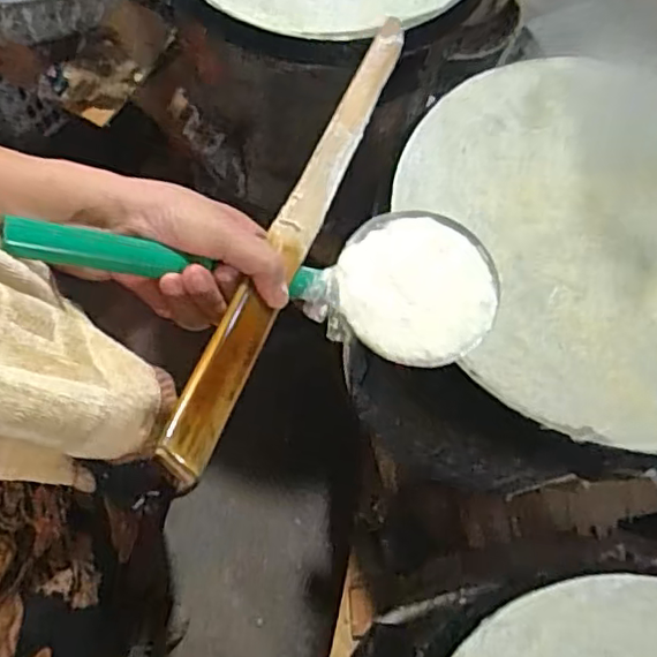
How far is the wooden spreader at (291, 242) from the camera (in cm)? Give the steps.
Edges: (392, 21), (169, 478)
Physical size ≈ 32.2 cm
Size in pixels = √((392 - 169)² + (478 - 21)²) = 509 px
Focal length ≈ 680 px
Depth = focal length × physical size / size in pixels = 680 × 32.2 / 509 = 43.0 cm
